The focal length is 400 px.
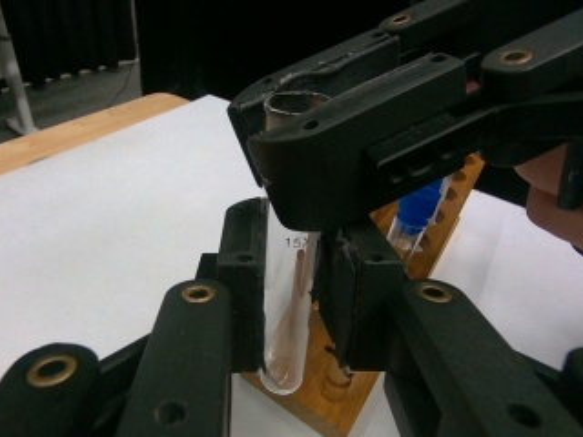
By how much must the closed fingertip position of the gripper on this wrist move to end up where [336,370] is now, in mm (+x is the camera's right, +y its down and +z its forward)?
(23, 68, 86)

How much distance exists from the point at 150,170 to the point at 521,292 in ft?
1.140

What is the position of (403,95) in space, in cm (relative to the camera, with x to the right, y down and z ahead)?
(1.8, -2.0, 6.6)

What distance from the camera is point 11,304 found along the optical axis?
0.789ft

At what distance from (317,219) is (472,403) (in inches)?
1.37

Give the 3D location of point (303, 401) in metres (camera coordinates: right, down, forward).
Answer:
(0.006, 0.097, 0.210)

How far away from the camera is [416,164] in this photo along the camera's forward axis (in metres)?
0.080

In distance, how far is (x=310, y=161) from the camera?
0.064m

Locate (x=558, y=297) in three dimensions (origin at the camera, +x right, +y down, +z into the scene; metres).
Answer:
(0.209, 0.062, 0.329)

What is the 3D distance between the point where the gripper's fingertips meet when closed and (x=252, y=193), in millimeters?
274

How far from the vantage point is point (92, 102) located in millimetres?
1920

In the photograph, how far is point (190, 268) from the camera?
0.292 metres

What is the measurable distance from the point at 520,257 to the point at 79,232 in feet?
1.234

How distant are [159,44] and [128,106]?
888 millimetres

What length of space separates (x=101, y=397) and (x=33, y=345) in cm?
21.2

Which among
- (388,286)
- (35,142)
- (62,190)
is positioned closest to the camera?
(388,286)

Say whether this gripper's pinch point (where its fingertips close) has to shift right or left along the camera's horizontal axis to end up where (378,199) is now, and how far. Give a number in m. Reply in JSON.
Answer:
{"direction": "right", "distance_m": 0.017}

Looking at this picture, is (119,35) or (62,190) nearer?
(62,190)

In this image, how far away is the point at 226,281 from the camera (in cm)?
7.7

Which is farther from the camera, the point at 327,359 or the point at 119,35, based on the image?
the point at 119,35

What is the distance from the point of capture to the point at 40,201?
1.071 feet

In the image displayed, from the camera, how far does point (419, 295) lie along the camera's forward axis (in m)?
0.072

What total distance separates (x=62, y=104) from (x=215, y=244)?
6.474 ft

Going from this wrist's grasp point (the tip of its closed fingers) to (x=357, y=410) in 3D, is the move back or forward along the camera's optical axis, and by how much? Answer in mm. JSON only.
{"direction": "forward", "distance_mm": 97}

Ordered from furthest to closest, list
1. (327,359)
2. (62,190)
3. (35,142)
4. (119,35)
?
(119,35) → (35,142) → (62,190) → (327,359)

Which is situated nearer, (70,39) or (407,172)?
(407,172)

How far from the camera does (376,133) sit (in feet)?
0.208
